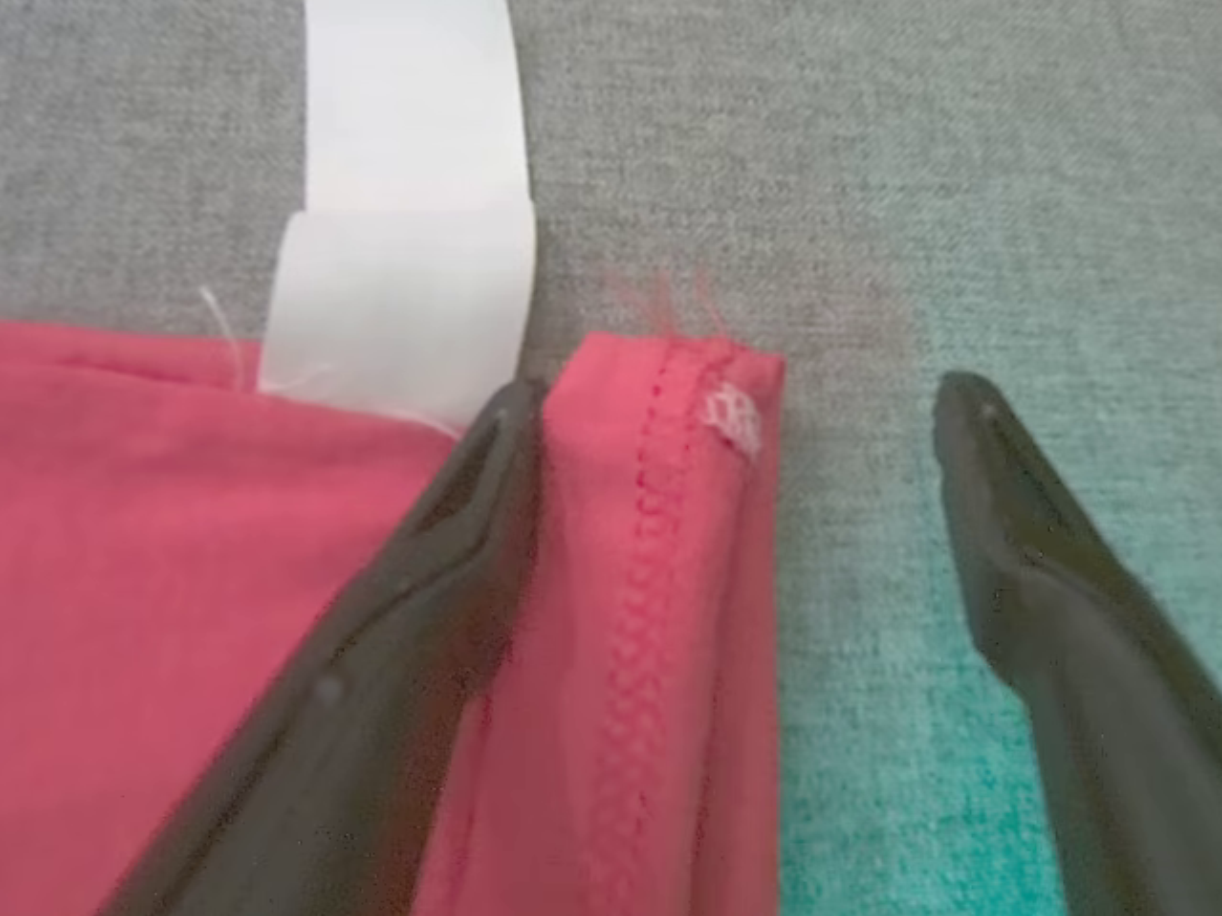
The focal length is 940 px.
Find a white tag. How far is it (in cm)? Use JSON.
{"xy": [398, 305], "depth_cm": 10.1}
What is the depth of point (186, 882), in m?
0.057
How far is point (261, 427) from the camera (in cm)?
9.6
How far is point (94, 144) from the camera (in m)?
0.107
